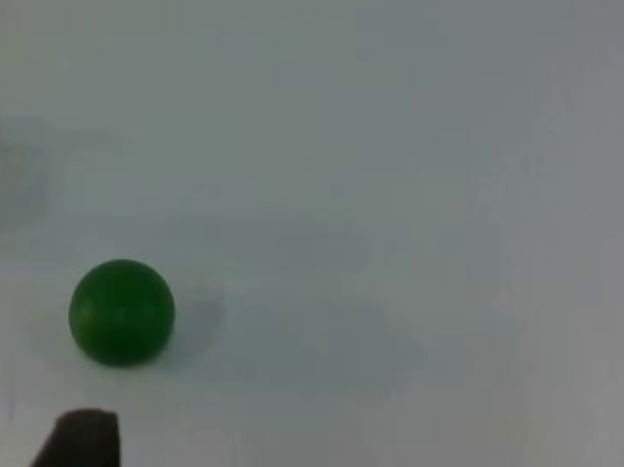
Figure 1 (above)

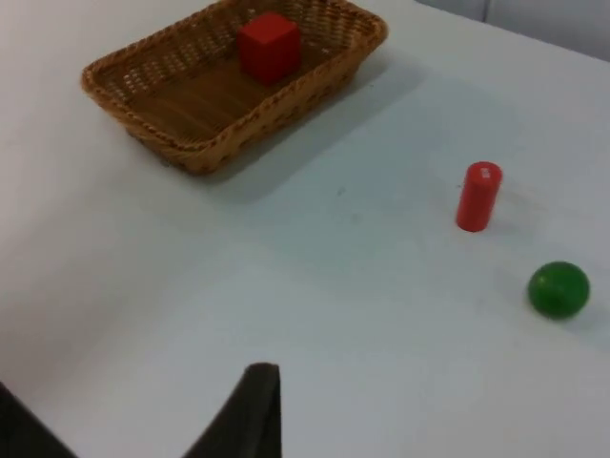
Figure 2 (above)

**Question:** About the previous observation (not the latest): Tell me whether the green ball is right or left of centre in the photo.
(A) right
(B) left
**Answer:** B

